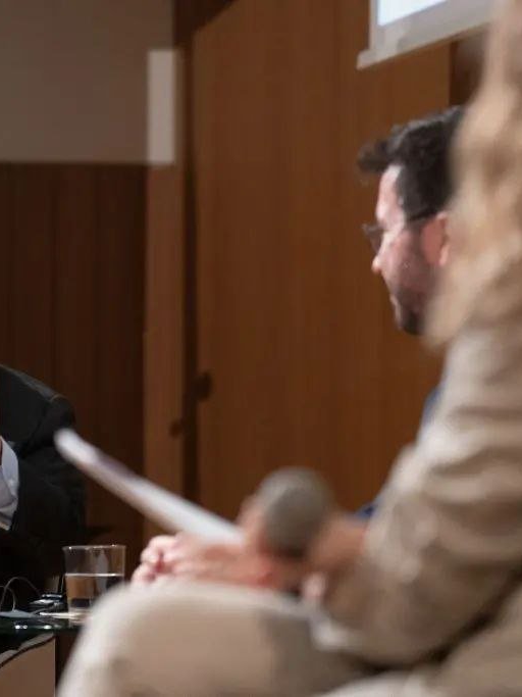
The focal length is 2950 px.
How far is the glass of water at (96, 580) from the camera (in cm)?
489.1
